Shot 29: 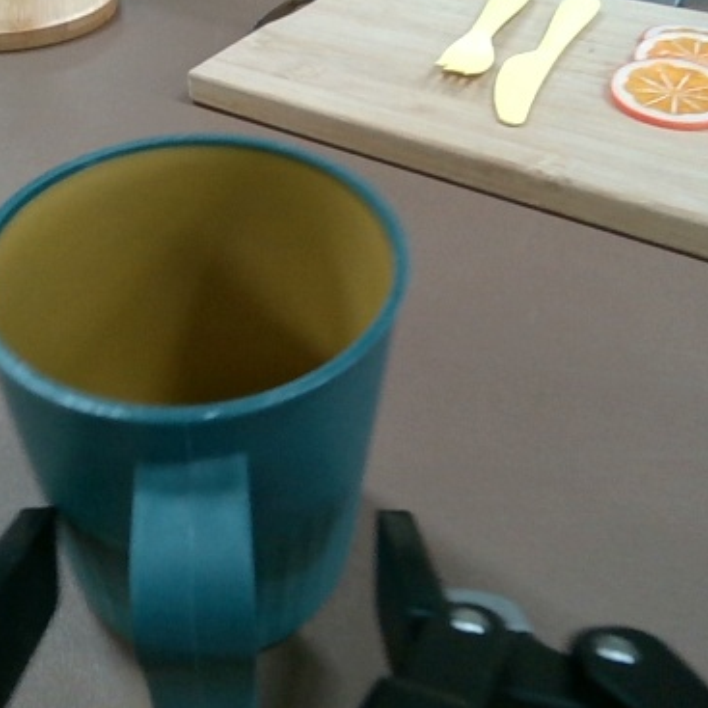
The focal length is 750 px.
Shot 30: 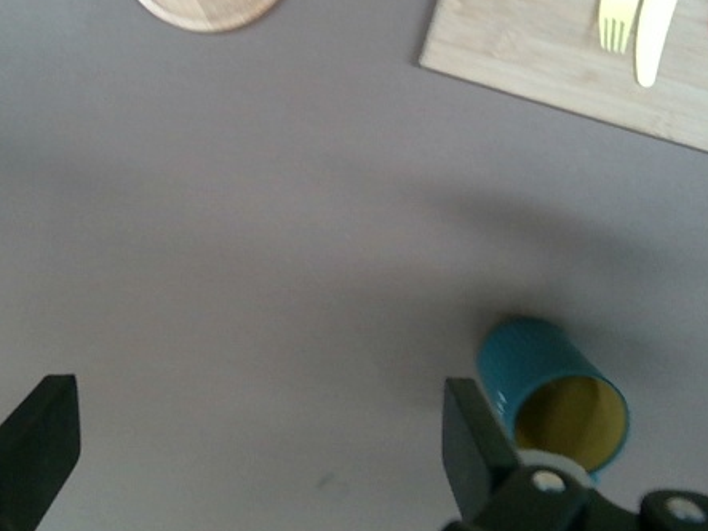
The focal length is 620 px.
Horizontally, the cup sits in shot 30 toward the right.
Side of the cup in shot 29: left.
